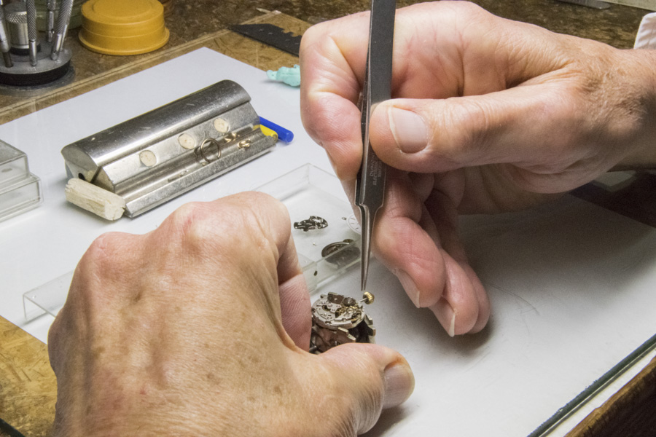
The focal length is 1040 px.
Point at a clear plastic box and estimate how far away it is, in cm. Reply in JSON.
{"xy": [308, 245], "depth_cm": 41.2}
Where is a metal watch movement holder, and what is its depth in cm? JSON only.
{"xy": [170, 147], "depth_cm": 45.5}
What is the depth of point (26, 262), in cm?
40.0
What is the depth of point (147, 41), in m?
0.58
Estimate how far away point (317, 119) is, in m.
0.39
